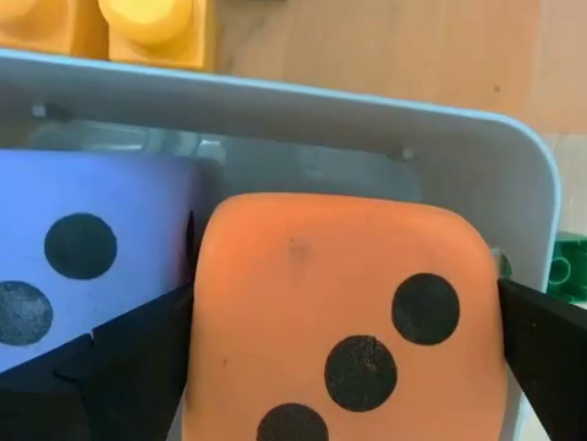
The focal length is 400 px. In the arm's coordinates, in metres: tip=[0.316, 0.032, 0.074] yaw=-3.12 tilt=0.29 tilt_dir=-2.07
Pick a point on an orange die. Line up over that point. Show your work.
Orange die: pixel (341, 325)
Spot straight below the gripper: (344, 293)
Gap right in the picture ≈ -0.006 m
Gap up in the picture ≈ -0.001 m
Picture right, in the arm's axes = (cos(yaw), sin(yaw)) = (cos(-3.12), sin(-3.12)) = (-1.000, -0.022)
Picture up, in the arm's axes = (-sin(yaw), cos(yaw)) = (0.022, -1.000)
Move = gap right * picture right + gap up * picture up = -0.006 * (-1.000, -0.022) + (-0.001) * (0.022, -1.000) = (0.006, 0.001) m
New position = tip + move = (0.316, 0.032) + (0.006, 0.001) = (0.322, 0.033) m
Distance to move = sqrt(0.006^2 + 0.001^2) = 0.006 m
Lined up before moving (within 0.02 m)? 0.006 < 0.02, so yes
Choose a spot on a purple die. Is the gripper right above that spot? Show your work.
Purple die: pixel (36, 283)
Spot straight below the gripper: (344, 293)
Gap right in the picture ≈ -0.079 m
Gap up in the picture ≈ 0.006 m
Picture right, in the arm's axes = (cos(yaw), sin(yaw)) = (cos(-3.12), sin(-3.12)) = (-1.000, -0.022)
Picture up, in the arm's axes = (-sin(yaw), cos(yaw)) = (0.022, -1.000)
Move = gap right * picture right + gap up * picture up = -0.079 * (-1.000, -0.022) + 0.006 * (0.022, -1.000) = (0.079, -0.004) m
New position = tip + move = (0.316, 0.032) + (0.079, -0.004) = (0.395, 0.028) m
Distance to move = sqrt(0.079^2 + (-0.004)^2) = 0.079 m
Lined up (within 0.02 m)? 0.079 >= 0.02, so no
